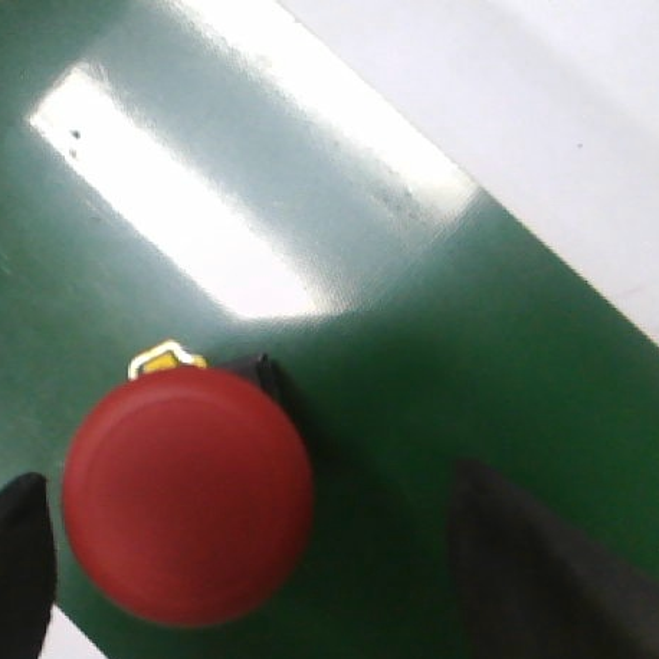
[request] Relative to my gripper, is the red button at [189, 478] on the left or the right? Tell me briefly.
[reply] My answer: left.
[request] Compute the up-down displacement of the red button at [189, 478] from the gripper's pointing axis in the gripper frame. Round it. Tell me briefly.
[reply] Approximately 2 cm up.
